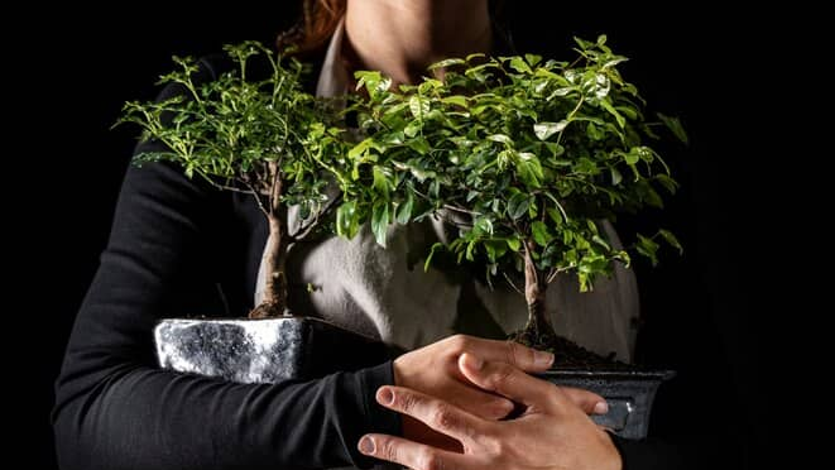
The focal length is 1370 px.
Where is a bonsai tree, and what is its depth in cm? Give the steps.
Position in the image: (514, 166)
Opposite edges: (350, 150), (676, 186)
Size in the image = √((676 - 350)² + (186 - 150)²) = 328 px
True size ≈ 24.0 cm
Distance = focal length · true size / size in the image = 1370 · 24.0 / 328 = 100.2 cm
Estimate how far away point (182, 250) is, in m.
1.141
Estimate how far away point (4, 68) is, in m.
1.483
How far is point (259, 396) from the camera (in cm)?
101.9
